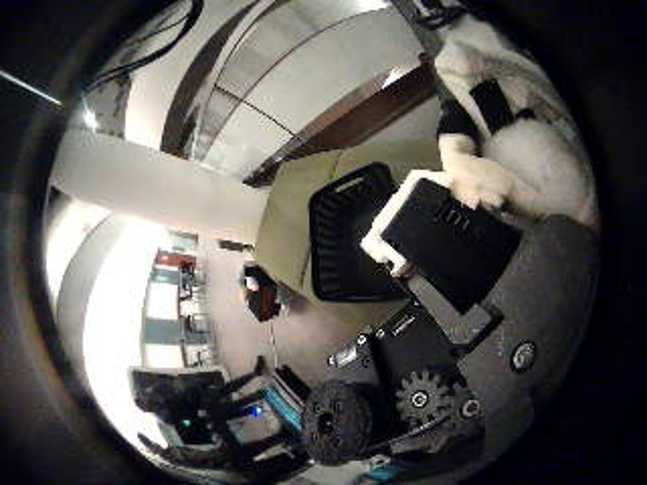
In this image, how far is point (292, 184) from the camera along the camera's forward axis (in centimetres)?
91.6

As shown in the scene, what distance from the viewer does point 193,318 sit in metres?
3.506

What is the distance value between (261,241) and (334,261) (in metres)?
0.657

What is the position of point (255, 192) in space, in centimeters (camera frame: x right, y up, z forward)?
(-58.3, 41.6, 126.7)

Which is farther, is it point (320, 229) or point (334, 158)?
point (334, 158)

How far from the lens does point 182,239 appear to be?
656.0 cm

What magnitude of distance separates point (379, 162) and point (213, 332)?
5103mm

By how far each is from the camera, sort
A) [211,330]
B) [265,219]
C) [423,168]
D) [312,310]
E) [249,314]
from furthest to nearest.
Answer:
[211,330] → [249,314] → [312,310] → [265,219] → [423,168]

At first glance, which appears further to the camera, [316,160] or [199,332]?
[199,332]

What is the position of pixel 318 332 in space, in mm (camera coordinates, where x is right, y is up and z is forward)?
(-21, -758, 1122)

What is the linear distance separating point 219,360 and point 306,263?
176.78 inches

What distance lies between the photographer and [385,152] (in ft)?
1.778

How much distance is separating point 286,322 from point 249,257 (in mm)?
1259

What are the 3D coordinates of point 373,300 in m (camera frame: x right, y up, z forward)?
(0.125, -0.147, 0.342)

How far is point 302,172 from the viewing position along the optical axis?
2.872 feet

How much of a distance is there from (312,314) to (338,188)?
102.6cm

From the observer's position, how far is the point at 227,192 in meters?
1.020

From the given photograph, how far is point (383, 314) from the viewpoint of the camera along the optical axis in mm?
443

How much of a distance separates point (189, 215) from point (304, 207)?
0.806 m

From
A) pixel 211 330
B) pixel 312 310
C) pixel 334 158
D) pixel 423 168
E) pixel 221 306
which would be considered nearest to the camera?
pixel 423 168

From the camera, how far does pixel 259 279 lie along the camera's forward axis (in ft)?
4.154

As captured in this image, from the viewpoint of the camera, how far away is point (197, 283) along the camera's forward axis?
4638 mm

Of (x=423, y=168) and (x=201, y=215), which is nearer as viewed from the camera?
(x=423, y=168)
